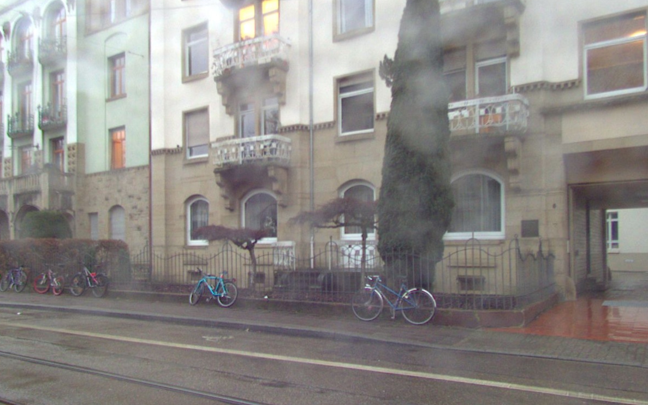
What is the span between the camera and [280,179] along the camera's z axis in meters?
19.5

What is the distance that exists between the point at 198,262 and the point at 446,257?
44.3ft

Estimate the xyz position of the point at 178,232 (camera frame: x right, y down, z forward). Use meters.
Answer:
(-6.30, 1.24, 22.92)

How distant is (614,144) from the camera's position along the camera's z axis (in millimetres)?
15161

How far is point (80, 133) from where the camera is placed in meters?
26.2

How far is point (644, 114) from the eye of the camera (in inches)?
587

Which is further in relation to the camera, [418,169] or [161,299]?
[161,299]

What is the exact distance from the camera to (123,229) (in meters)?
24.8

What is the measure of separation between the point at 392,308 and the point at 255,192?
10582 mm

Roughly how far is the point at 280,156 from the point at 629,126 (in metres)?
10.2

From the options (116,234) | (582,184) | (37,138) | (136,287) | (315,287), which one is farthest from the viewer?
(37,138)

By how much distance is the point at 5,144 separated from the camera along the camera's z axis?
29.3 meters

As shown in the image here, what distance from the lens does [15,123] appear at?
94.1ft

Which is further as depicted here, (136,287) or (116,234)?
(116,234)

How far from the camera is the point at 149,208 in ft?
77.5

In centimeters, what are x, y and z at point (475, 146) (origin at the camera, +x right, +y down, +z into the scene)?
(430, -154, 1673)

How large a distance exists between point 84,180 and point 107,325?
17106 millimetres

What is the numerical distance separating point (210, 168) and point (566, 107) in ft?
42.2

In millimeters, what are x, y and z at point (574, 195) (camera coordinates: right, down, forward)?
(6953, -158, 16577)

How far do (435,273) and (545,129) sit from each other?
609 centimetres

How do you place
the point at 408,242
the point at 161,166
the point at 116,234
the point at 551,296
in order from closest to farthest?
the point at 408,242, the point at 551,296, the point at 161,166, the point at 116,234

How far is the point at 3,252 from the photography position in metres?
19.5

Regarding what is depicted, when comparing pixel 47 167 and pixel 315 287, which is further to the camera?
pixel 47 167
